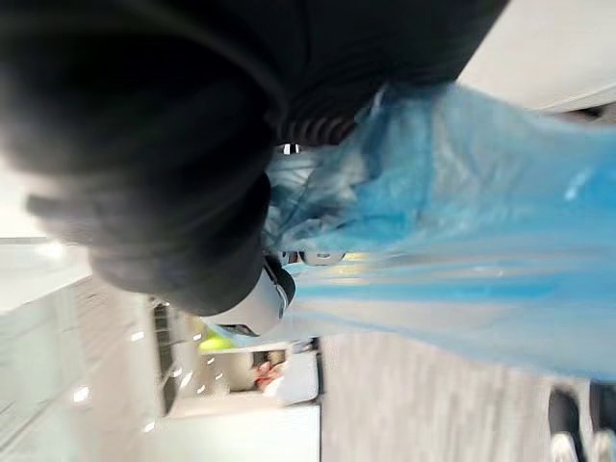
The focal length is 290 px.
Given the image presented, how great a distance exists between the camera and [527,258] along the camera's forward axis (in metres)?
0.170

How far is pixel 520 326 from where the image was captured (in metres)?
0.189

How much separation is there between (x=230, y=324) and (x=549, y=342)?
0.209 metres

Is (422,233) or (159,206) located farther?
(422,233)

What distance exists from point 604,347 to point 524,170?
15.0 cm

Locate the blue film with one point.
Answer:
(451,231)

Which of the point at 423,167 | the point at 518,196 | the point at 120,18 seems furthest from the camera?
the point at 518,196

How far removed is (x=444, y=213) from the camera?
0.401 feet

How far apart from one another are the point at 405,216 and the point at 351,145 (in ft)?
0.113

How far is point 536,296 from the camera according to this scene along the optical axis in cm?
18.1

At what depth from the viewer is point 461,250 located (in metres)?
0.160

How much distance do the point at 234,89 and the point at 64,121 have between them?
0.080ft

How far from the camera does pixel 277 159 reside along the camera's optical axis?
10.1 cm

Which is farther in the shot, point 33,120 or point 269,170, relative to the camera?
point 269,170

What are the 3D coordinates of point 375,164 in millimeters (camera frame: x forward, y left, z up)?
(99, -26, 27)

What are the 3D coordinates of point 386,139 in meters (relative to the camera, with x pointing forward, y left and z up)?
(0.093, -0.028, 0.034)

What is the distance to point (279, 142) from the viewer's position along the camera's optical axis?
73 millimetres

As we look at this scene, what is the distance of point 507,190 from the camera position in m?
0.134
